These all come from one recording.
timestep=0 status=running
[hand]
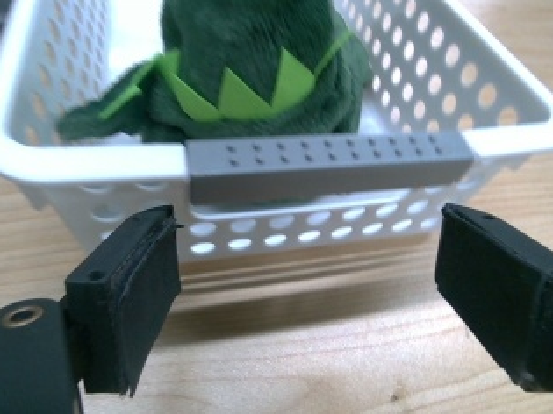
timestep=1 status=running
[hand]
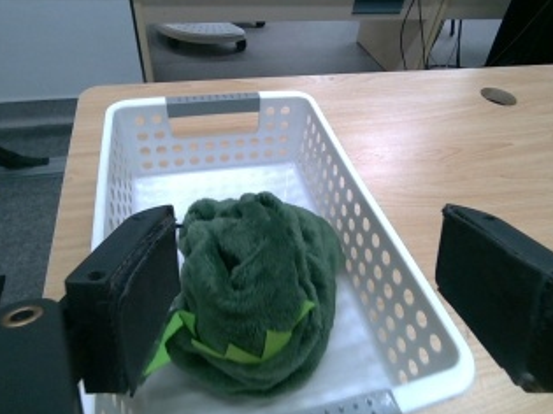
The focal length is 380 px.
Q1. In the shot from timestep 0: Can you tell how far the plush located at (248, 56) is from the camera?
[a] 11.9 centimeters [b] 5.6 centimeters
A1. [a] 11.9 centimeters

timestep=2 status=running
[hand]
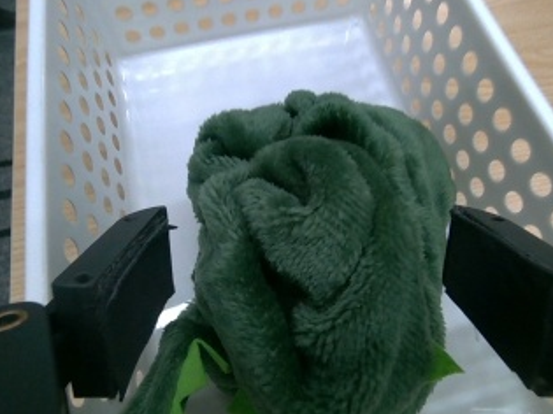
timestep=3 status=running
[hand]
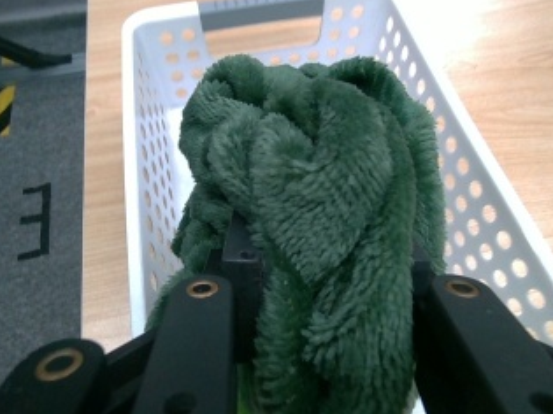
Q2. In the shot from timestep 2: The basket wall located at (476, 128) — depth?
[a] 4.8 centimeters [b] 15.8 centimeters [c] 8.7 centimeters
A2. [b] 15.8 centimeters

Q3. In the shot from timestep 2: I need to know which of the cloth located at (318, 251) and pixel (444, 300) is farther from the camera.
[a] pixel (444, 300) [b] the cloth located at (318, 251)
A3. [a] pixel (444, 300)

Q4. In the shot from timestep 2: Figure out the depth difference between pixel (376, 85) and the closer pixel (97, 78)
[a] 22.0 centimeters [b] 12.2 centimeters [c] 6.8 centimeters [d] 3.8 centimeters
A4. [d] 3.8 centimeters

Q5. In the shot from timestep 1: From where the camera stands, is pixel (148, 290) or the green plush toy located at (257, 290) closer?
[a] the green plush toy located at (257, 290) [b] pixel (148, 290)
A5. [b] pixel (148, 290)

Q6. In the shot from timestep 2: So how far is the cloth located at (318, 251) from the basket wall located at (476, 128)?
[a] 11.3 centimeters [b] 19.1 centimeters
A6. [a] 11.3 centimeters

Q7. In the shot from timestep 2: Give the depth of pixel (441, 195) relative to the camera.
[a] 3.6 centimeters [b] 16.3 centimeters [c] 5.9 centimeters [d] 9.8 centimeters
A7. [b] 16.3 centimeters

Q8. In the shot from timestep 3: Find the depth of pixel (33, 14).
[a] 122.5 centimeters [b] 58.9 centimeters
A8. [a] 122.5 centimeters

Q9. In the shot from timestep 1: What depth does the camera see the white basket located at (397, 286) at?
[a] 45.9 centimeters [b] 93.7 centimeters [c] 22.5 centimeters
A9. [c] 22.5 centimeters

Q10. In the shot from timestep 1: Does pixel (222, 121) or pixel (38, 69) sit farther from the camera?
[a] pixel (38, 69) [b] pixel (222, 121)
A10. [a] pixel (38, 69)

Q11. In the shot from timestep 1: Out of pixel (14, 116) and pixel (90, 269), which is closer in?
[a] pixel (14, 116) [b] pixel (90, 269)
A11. [b] pixel (90, 269)

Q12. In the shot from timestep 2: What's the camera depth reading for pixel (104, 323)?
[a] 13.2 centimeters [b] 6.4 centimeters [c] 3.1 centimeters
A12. [b] 6.4 centimeters

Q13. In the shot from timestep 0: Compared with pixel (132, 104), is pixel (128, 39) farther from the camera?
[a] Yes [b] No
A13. [a] Yes

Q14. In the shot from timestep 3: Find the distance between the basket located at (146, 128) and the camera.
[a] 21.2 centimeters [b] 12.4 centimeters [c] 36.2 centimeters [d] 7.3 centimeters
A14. [a] 21.2 centimeters

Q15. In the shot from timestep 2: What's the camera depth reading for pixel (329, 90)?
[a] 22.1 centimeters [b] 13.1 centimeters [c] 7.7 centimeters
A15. [a] 22.1 centimeters

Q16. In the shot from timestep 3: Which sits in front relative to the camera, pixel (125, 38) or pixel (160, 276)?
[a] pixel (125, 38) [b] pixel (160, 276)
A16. [b] pixel (160, 276)

